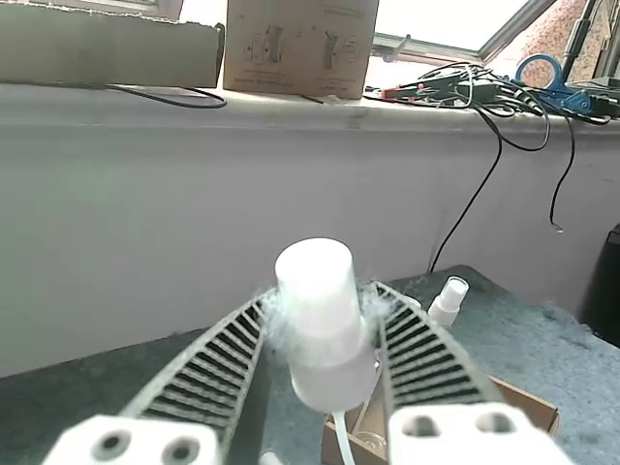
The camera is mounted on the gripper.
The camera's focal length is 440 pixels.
Give me the range from the camera to the surface at 463,179. Give it in cm. The estimated depth of the surface at 463,179 from the camera is 69.0 cm.
Camera distance of the surface at 487,231? Give it in cm. The camera sees the surface at 487,231 at a depth of 78.2 cm.
Determine the distance from the surface at 395,243 to the surface at 554,284. Give it in cm. The distance from the surface at 395,243 to the surface at 554,284 is 58.3 cm.
Tell me how far into the scene the surface at 122,76 sits, measured from the camera. Give it in cm. The image puts the surface at 122,76 at a depth of 34.4 cm.
